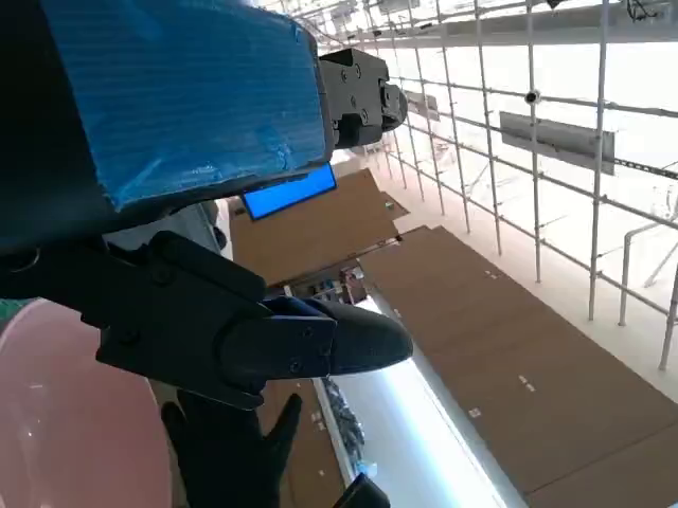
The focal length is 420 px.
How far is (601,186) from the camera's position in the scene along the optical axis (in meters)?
3.025

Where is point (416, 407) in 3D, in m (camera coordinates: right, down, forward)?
(0.538, 1.032, 2.820)

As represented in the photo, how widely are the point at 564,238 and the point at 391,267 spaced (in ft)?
4.877

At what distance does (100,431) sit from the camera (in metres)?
0.348

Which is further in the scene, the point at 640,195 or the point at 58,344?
the point at 640,195

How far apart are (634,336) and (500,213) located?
5.513ft

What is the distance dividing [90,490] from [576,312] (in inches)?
140.36

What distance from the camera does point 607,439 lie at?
82.83 inches

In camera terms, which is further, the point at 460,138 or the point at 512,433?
the point at 460,138

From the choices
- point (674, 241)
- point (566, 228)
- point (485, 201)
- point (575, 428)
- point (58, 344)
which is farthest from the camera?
point (485, 201)

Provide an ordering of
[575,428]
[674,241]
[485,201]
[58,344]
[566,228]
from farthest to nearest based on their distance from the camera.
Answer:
[485,201] → [566,228] → [674,241] → [575,428] → [58,344]

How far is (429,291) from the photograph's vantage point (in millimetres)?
3369

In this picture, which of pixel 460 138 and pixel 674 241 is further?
pixel 460 138

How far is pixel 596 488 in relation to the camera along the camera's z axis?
1941 millimetres

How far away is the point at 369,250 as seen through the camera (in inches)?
160.24

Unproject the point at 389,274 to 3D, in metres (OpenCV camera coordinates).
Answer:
(0.455, 0.160, 3.687)

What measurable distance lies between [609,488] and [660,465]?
0.279 m

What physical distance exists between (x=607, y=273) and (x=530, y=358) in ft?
3.925

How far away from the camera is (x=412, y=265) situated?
371.7cm

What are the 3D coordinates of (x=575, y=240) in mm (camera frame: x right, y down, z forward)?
(1968, -131, 3412)

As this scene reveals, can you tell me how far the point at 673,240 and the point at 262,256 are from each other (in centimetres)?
324.0

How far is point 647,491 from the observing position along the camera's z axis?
1.886 metres

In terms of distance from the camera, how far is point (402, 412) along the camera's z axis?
2827mm
